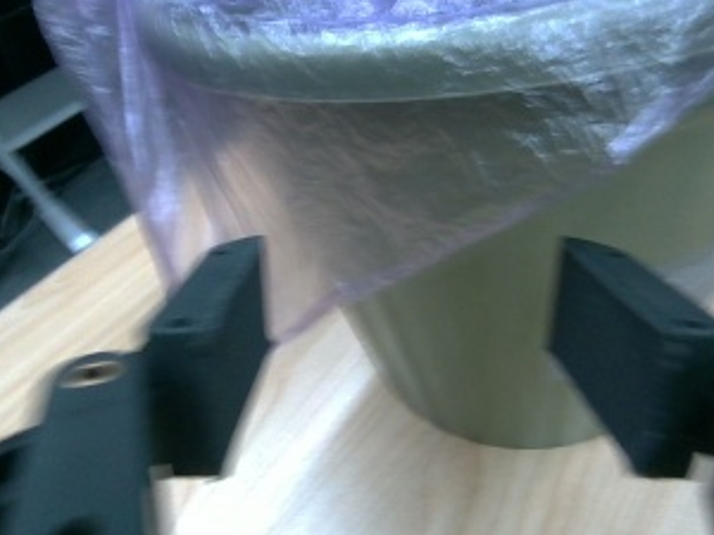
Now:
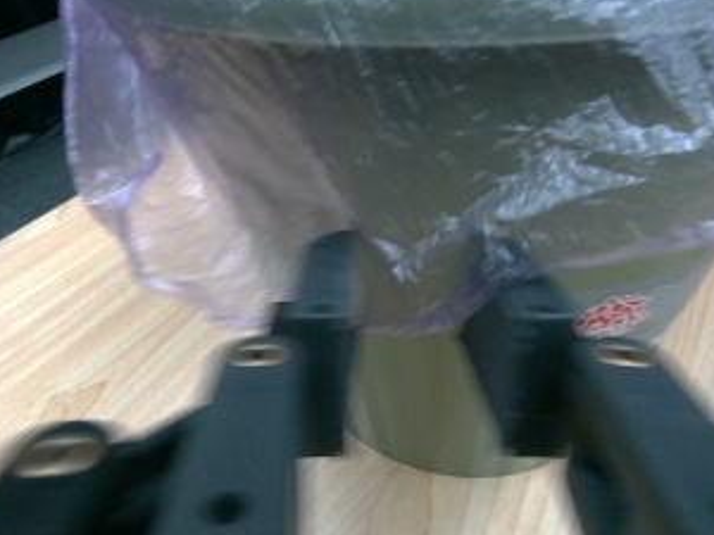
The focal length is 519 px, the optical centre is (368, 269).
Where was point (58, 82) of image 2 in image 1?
hidden
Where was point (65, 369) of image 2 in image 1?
hidden
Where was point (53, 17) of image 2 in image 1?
hidden
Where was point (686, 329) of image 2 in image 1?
out of view
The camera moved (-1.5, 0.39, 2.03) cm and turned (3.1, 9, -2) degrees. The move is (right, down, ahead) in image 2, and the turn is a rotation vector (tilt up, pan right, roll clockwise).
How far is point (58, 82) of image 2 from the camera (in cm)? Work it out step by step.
Same point in image 1: hidden, so can't triangulate
Depth by eye ≈ 191.1 cm
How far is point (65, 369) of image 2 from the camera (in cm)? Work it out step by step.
Same point in image 1: hidden, so can't triangulate
Depth by eye ≈ 28.2 cm
